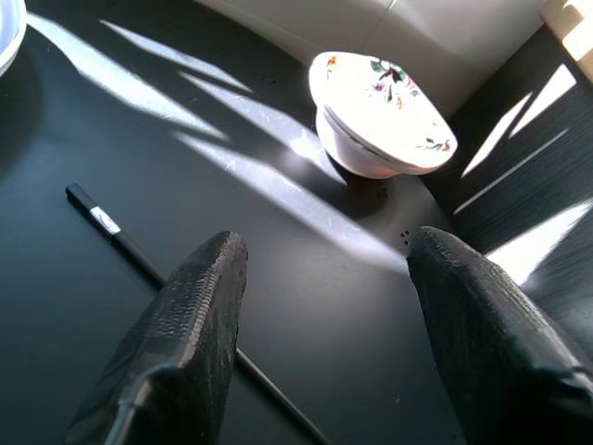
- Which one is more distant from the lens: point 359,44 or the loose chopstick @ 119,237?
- Point 359,44 is farther.
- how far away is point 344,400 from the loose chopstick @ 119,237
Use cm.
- I get 16.6 centimetres.
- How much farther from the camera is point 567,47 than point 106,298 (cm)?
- Approximately 15.2 centimetres.
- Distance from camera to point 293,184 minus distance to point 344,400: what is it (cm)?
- About 8.9 centimetres.
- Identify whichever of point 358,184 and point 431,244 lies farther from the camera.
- Point 358,184, it's more distant.
